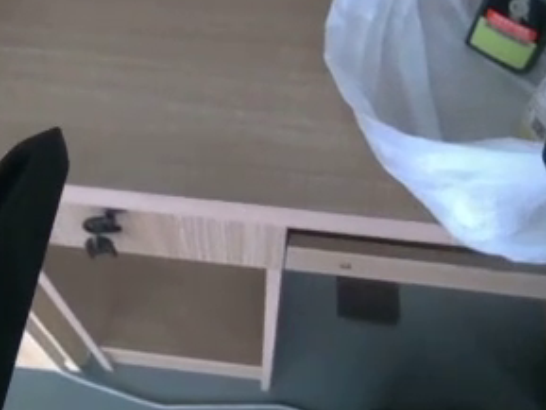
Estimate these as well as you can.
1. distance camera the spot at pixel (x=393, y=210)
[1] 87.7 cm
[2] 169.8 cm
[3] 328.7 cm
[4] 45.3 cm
4
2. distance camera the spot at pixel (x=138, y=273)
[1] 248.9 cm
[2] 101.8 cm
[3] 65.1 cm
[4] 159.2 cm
2
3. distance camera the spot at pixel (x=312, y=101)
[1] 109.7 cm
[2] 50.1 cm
2
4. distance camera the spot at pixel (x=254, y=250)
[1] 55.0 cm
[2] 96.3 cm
1
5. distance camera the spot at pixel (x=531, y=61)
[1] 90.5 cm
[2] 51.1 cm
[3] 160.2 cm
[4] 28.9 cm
2
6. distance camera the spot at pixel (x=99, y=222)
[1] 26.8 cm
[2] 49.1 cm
2
